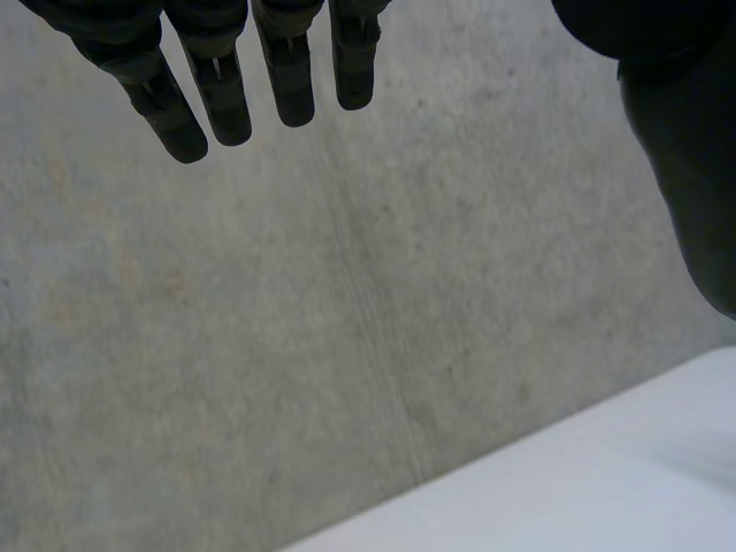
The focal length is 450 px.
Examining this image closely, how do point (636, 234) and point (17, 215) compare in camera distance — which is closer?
point (17, 215)

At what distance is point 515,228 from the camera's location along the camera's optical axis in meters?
0.759

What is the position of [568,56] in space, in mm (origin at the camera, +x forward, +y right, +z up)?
(804, 358, 401)

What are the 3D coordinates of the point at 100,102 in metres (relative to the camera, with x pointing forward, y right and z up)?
(0.606, -0.364, 0.240)

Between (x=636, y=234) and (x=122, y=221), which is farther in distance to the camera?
(x=636, y=234)

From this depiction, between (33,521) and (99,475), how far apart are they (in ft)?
0.284

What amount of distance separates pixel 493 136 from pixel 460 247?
20.2 centimetres

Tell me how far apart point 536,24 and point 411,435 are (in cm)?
73.4

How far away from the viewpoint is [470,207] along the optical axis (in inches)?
29.13

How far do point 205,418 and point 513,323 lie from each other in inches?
19.58

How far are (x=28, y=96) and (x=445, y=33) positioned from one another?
0.617 metres

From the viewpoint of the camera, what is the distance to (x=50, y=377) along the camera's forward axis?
575mm

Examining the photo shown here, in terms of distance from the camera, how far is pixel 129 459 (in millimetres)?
593

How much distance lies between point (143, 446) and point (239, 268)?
0.887 feet

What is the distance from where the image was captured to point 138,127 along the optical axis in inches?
24.24

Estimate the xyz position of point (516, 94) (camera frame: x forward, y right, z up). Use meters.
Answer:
(0.773, 0.254, 0.319)

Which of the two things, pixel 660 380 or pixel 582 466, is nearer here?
pixel 582 466

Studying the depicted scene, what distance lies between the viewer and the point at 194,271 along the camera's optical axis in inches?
24.66

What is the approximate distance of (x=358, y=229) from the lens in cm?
68.9

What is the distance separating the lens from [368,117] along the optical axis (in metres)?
0.702

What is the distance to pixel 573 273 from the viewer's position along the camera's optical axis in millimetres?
784
